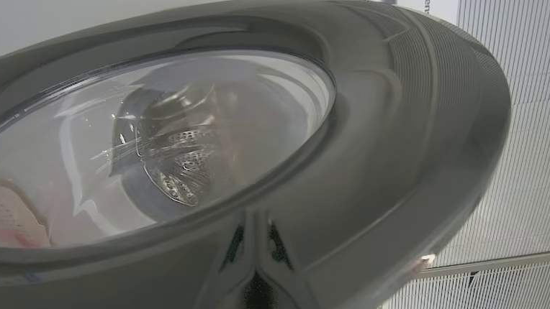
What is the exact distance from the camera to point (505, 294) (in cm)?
198.8

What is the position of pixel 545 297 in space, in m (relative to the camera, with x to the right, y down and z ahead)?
(1.584, 0.841, 2.016)

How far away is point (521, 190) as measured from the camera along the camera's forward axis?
1.710 meters

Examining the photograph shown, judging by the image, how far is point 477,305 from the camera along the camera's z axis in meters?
2.004

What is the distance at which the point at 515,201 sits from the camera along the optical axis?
1.731 metres

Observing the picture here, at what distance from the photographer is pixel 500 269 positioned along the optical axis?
75.31 inches

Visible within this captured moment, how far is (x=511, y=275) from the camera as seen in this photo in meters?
1.938

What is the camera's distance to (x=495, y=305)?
201.2 cm

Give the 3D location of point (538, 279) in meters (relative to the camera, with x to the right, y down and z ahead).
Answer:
(1.487, 0.707, 1.960)

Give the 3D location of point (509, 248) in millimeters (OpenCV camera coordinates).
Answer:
(1235, 499, 1848)

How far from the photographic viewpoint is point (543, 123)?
61.89 inches

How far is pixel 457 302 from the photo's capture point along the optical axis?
1.986m
